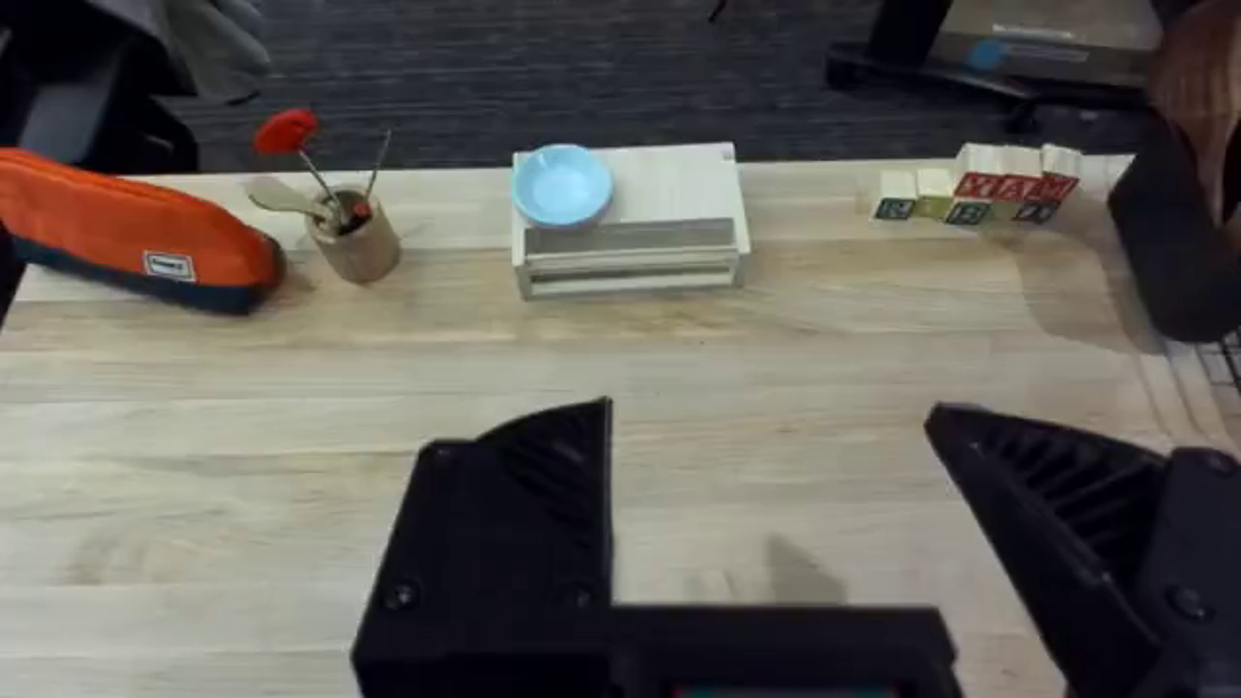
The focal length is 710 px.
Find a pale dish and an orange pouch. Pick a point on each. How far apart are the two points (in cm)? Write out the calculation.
Pale dish: pixel (563, 189), depth ≈ 55.9 cm
Orange pouch: pixel (134, 229), depth ≈ 53.9 cm
Gap in the image plane ≈ 32.8 cm
Depth gap = 55.9 - 53.9 = 2.0 cm
Straight-line distance = √(gap in the image plane² + depth gap²) = √(32.8² + 2.0²) = 32.9 cm
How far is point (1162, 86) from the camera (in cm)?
44.8
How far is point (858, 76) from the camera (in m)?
1.836
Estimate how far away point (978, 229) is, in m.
0.618
